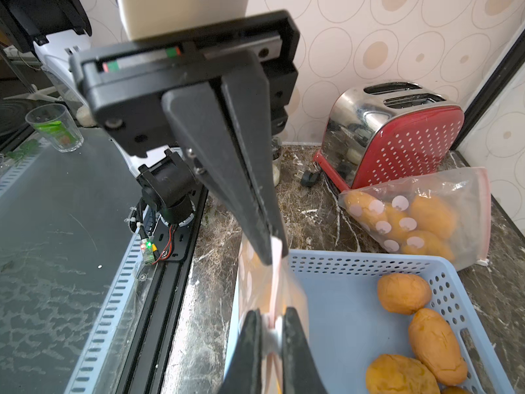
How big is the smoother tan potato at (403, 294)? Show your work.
Physical span ≈ 8.3 cm
Opposite edges: (377, 294), (431, 294)
Apparent span = 431 - 377 = 54 px
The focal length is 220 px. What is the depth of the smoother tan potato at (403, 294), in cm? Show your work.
Distance = focal length × physical span / apparent span = 220 × 8.3 / 54 = 33.8 cm
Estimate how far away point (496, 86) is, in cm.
55.7
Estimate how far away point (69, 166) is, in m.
0.561
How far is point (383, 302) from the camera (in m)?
0.359
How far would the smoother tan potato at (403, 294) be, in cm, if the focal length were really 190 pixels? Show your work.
Distance = focal length × physical span / apparent span = 190 × 8.3 / 54 = 29.2 cm
